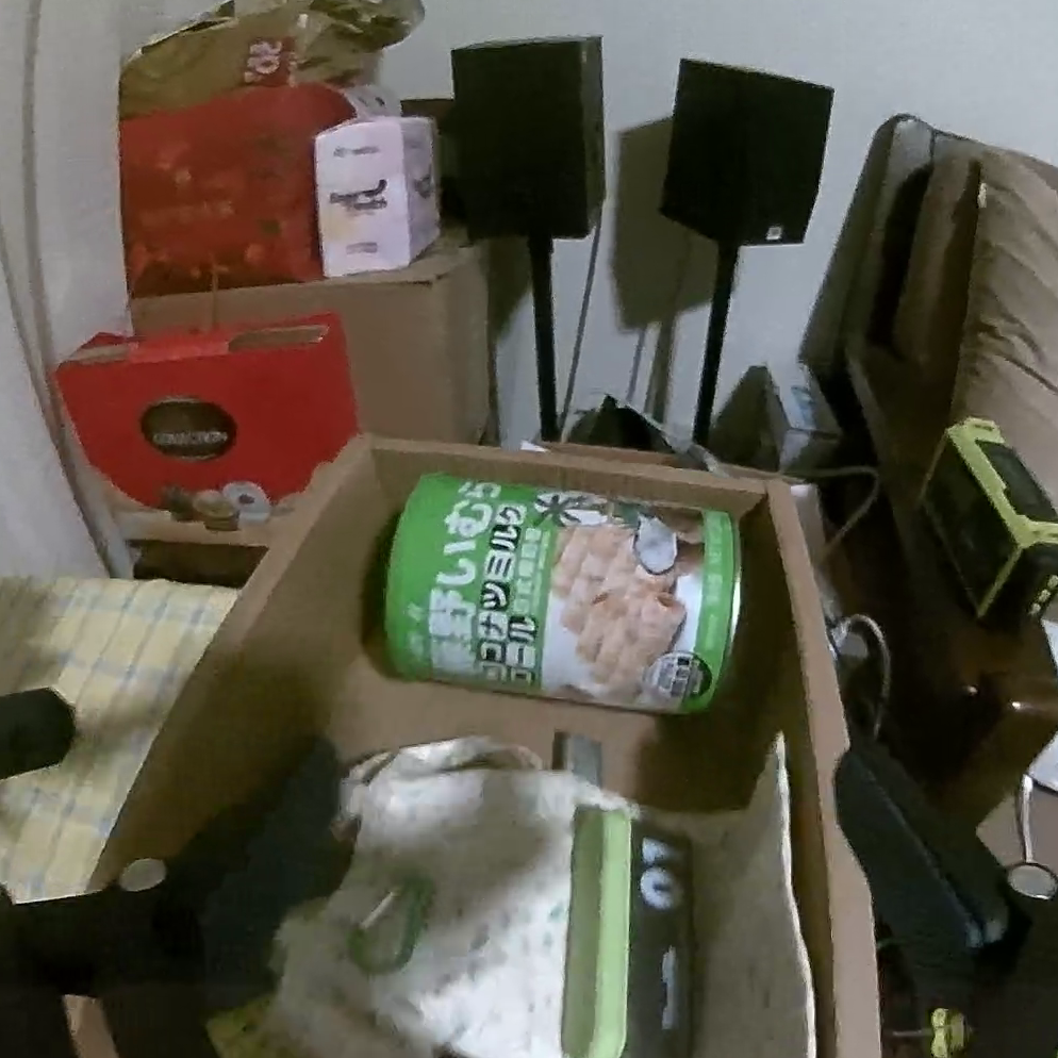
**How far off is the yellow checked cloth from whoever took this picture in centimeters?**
32.0

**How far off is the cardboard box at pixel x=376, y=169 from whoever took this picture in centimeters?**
52.8

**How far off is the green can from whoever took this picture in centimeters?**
25.2

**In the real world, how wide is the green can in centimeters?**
8.7

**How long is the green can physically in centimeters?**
13.9

